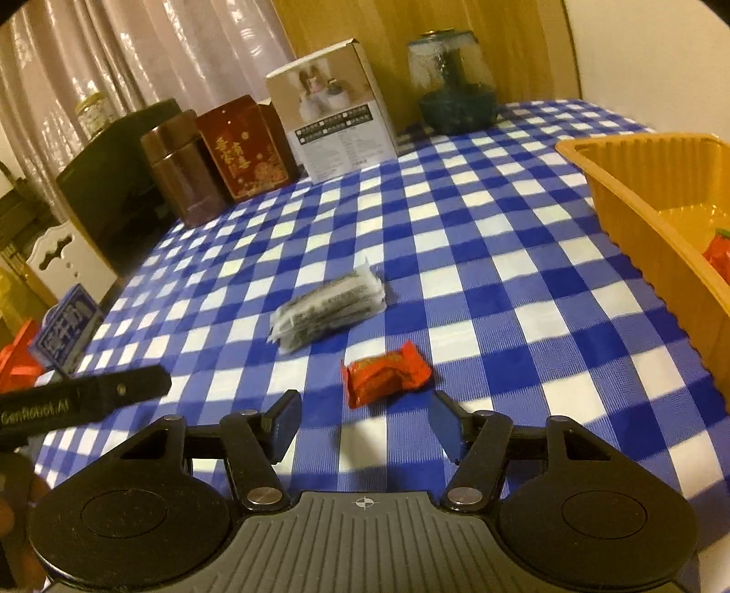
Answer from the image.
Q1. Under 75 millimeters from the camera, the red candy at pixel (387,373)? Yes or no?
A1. No.

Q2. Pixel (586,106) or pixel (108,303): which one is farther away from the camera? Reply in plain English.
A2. From the camera's viewpoint, the farther of pixel (586,106) and pixel (108,303) is pixel (108,303).

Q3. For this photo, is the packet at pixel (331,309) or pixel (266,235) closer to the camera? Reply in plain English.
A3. Of the two, the packet at pixel (331,309) and pixel (266,235), the one nearest the camera is the packet at pixel (331,309).

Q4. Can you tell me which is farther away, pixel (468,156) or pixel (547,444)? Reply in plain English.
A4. When pixel (468,156) and pixel (547,444) are compared by camera distance, the farther is pixel (468,156).

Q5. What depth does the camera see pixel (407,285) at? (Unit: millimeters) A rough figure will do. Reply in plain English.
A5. From the viewpoint of this photo, pixel (407,285) is 247 millimeters away.

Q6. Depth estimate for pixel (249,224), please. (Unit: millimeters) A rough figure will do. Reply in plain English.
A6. By my estimate, pixel (249,224) is 452 millimeters from the camera.

